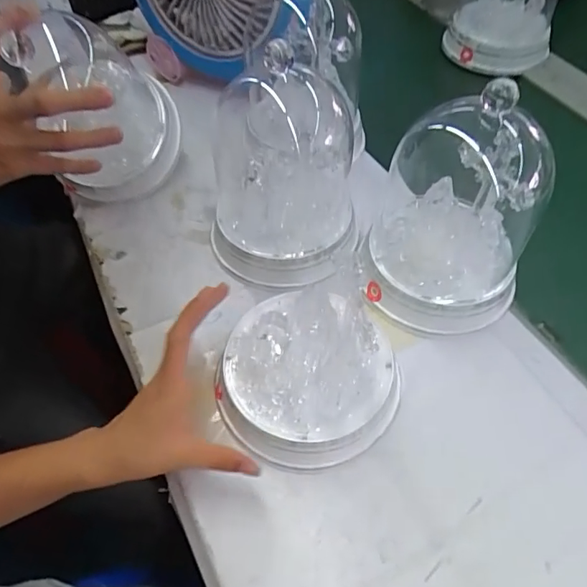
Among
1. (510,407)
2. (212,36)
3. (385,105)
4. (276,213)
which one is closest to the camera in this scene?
(510,407)

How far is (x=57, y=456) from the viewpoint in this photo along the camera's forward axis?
377 millimetres

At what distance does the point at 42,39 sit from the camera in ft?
1.44

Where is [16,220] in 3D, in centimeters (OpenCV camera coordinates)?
(-45.5, -12.0, 84.0)

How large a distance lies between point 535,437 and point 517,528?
0.07 m

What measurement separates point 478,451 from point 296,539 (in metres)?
0.16

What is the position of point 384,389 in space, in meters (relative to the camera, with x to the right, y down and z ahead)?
(0.073, 0.076, 0.405)

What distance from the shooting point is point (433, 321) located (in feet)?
1.50

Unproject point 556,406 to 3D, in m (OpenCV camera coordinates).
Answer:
(0.218, 0.094, 0.424)

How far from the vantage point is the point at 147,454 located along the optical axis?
0.36 m

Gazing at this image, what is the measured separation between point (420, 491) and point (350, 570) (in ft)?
0.26

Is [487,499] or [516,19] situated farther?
[516,19]

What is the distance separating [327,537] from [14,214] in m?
0.74

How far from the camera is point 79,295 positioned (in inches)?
33.20

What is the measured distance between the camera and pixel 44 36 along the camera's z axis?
441 mm

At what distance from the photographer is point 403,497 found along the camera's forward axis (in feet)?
1.27

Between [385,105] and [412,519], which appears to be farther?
[385,105]

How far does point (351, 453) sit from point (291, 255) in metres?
0.19

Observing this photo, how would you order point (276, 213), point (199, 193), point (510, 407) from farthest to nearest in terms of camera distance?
point (199, 193) → point (276, 213) → point (510, 407)

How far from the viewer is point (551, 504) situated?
38.0cm

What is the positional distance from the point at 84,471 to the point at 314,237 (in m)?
0.29

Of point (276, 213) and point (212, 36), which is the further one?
point (212, 36)

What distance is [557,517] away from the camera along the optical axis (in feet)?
1.23
